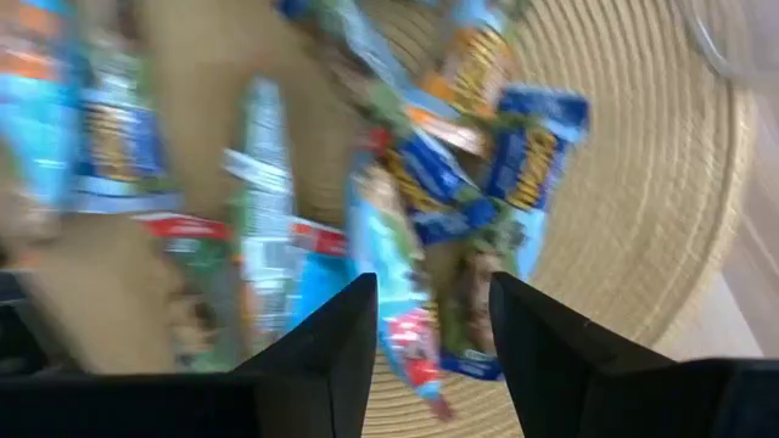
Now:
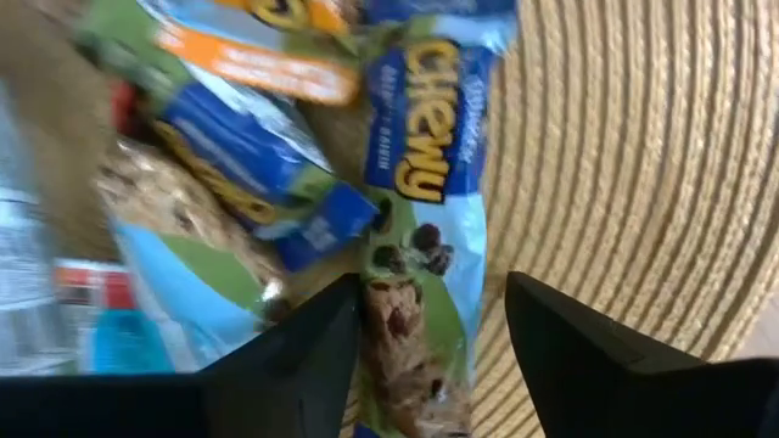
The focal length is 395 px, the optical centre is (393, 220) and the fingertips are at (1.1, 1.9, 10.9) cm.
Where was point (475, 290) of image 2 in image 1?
[531, 262]
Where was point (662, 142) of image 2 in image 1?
[647, 200]
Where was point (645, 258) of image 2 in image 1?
[630, 265]
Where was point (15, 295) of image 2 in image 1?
[270, 232]
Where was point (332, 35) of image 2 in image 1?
[483, 118]
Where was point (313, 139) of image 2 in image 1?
[462, 169]
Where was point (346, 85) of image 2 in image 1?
[482, 144]
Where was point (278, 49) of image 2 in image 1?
[453, 121]
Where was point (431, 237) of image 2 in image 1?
[519, 229]
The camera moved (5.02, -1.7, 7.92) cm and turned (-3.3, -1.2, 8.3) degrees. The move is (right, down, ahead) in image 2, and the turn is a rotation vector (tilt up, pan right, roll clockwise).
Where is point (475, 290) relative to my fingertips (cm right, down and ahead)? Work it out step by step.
Match in image 1: (531, 262)
Lens distortion: small
With the camera's turn undone = (531, 262) rotated by (3.3, 1.2, -8.3) degrees = (543, 218)
Parallax in y = 218 - 290 = -72 px
Pixels from centre = 218 - 220 = -2 px
Depth = (focal length · move down - pixels from centre · move ahead) / parallax = (395 · (-1.7) - (-2) · 7.92) / (-72) = (-671.5 - (-15.84)) / (-72) = -655.66 / (-72) = 9.1 cm
Right of the camera = (x - centre x) · depth / focal length = (475 - 393) · 9.1 / 395 = 1.9 cm
Down from the camera = (y - centre y) · depth / focal length = (290 - 220) · 9.1 / 395 = 1.6 cm
Offset = (right, down, depth) - fingertips = (1.9, 1.6, 9.1) - (1.1, 1.9, 10.9) = (0.8, -0.3, -1.8) cm
If I closed now, would that point be between the fingertips? yes
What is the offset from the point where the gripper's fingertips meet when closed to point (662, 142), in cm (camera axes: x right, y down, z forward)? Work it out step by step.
Match in image 1: (647, 200)
Lens distortion: small
With the camera's turn undone = (647, 200) rotated by (3.3, 1.2, -8.3) degrees = (653, 139)
Parallax in x = 653 - 662 = -9 px, too small to triangulate
Estimated depth ≈ 10.3 cm
Right of the camera = (x - centre x) · depth / focal length = (662 - 393) · 10.3 / 395 = 7.0 cm
Down from the camera = (y - centre y) · depth / focal length = (142 - 220) · 10.3 / 395 = -2.0 cm
Offset = (right, down, depth) - fingertips = (7.0, -2.0, 10.3) - (1.1, 1.9, 10.9) = (5.9, -3.9, -0.6) cm
If I closed now, would that point be between the fingertips? no
